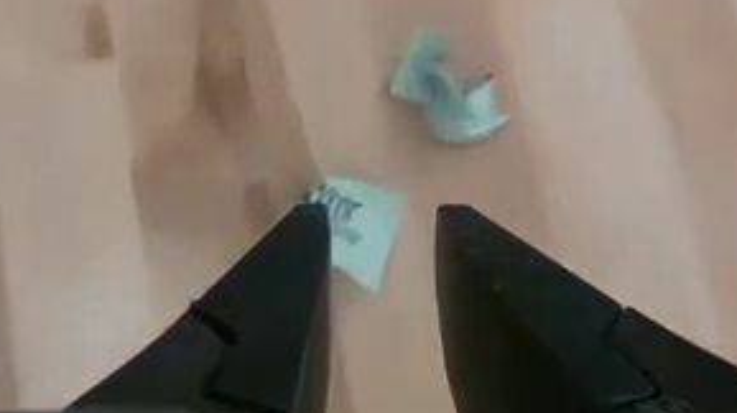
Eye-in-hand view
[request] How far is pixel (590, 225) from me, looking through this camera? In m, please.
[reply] about 0.290 meters
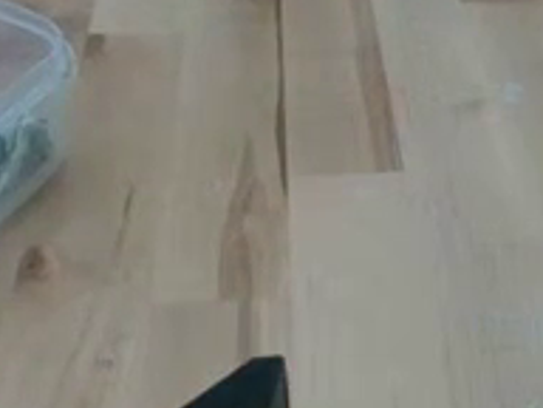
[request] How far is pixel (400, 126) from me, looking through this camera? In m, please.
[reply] about 0.337 meters
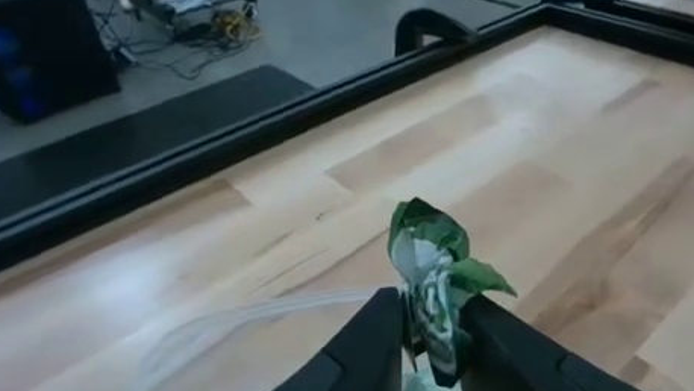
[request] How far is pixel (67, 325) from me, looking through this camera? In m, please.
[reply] about 0.269 meters
